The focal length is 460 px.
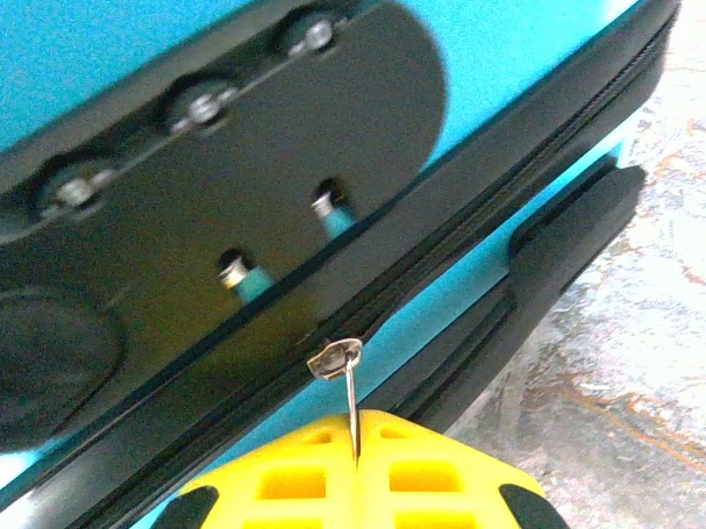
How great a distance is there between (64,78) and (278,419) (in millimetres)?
64

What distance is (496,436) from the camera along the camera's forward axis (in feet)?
0.566

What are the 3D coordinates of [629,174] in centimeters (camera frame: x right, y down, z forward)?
(7.6, -2.5, 12.3)

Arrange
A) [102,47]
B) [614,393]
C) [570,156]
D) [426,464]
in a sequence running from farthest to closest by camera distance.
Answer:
[614,393], [570,156], [426,464], [102,47]

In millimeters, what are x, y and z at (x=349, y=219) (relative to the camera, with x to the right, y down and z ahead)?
(-1, -7, 70)

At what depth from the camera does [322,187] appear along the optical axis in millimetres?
65

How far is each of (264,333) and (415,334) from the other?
0.039 metres

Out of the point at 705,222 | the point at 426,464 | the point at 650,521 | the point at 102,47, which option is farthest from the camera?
the point at 705,222

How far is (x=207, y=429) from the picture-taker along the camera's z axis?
0.076 metres

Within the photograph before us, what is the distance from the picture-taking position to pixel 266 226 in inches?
2.41

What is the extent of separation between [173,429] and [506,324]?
0.261ft

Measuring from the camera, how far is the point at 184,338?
6.3 centimetres

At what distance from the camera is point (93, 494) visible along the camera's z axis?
0.071 metres

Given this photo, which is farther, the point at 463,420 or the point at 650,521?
the point at 463,420

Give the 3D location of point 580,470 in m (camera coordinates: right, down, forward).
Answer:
(0.080, 0.073, 0.158)

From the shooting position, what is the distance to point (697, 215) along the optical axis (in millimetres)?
201

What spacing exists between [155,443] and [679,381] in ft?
0.587

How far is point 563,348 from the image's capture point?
18.4cm

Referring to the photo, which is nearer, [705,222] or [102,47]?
[102,47]

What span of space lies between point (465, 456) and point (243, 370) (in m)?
0.038

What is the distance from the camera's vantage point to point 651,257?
19.6cm

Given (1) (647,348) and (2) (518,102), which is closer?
(2) (518,102)

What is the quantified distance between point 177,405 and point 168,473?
0.051ft
